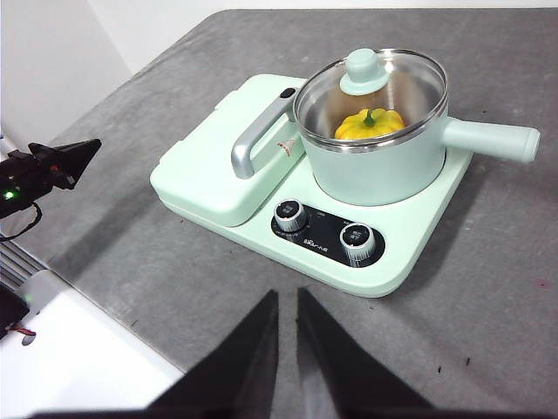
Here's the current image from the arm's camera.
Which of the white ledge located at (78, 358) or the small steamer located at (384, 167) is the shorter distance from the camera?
small steamer
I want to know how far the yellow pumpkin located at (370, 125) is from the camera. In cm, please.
44.0
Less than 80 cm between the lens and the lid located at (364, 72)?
Yes.
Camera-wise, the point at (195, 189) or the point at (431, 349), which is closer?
point at (431, 349)
